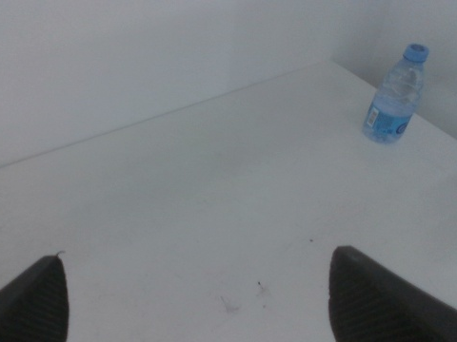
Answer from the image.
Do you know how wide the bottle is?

~6.0 centimetres

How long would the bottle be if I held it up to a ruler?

~16.1 centimetres

